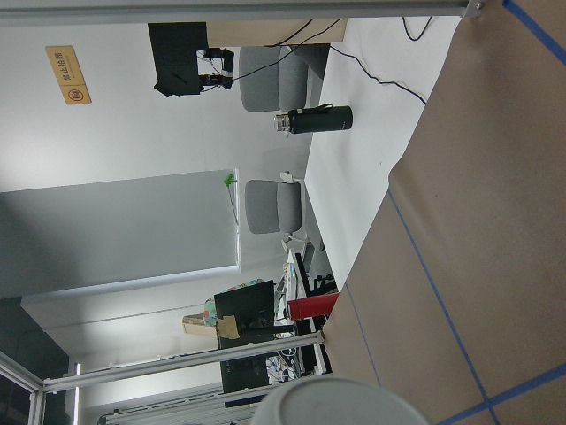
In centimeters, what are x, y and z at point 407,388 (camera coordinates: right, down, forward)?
(25.0, 35.9, 82.8)

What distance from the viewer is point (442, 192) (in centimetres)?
62.5

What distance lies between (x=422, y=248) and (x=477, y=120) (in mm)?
252

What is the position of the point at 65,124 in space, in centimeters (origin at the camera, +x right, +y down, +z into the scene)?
(-145.3, -57.8, 272.1)

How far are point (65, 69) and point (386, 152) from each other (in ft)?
7.330

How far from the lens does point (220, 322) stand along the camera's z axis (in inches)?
85.50

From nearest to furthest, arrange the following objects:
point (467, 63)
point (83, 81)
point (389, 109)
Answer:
point (467, 63), point (389, 109), point (83, 81)

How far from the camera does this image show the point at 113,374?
130.1 centimetres

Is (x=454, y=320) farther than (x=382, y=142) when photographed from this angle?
No

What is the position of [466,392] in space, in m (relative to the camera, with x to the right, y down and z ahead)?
(0.281, 0.279, 0.628)

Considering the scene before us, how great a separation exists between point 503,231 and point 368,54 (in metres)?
0.698

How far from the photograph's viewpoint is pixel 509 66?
0.464 metres

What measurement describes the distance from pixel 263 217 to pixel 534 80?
9.021ft

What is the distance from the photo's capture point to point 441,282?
0.656 meters

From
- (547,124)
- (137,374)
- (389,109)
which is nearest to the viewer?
(547,124)

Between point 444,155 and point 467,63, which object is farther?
point 444,155

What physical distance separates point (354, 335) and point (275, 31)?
2.833 feet

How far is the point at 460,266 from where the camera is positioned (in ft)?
1.979

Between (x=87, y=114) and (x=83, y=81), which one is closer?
(x=83, y=81)

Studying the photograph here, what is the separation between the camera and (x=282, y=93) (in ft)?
8.566

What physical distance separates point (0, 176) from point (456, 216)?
3264 millimetres

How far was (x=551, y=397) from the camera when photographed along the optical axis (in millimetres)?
463

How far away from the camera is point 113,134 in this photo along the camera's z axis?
9.375 ft
